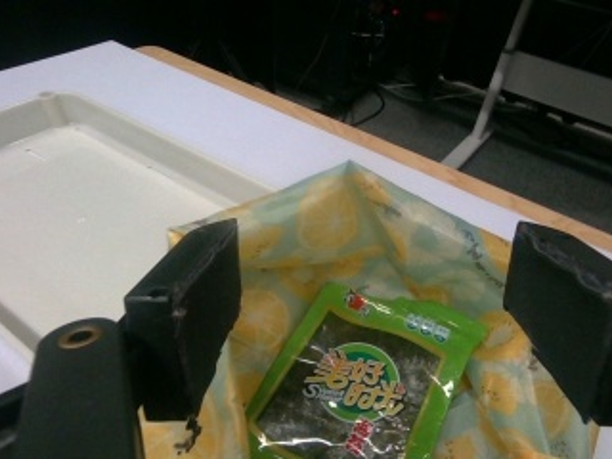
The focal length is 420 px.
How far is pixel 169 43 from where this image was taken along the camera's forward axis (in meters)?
1.479

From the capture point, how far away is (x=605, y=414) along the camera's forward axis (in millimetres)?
66

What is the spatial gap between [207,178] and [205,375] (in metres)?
0.337

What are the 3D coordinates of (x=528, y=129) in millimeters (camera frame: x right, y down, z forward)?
(1058, -477, 1901)

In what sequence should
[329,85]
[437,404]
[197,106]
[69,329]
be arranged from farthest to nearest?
[329,85] > [197,106] > [437,404] > [69,329]

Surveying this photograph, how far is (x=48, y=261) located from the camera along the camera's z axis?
0.340 metres

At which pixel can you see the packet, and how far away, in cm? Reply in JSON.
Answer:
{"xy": [358, 381], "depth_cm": 25.0}

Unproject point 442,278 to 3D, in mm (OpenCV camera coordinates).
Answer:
(89, 31, 264)

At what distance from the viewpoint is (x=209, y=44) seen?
1561mm

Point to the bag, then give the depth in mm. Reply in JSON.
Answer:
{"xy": [349, 209], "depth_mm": 245}

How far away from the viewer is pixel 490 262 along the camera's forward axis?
9.29 inches

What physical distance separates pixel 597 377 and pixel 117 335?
79 millimetres

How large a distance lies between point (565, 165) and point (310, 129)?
64.00 inches

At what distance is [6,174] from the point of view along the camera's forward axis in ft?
1.349

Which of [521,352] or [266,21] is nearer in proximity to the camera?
[521,352]

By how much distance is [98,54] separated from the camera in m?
0.621

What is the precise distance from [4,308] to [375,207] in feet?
0.889

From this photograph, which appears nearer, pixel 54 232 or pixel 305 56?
pixel 54 232

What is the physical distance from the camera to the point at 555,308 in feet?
0.249
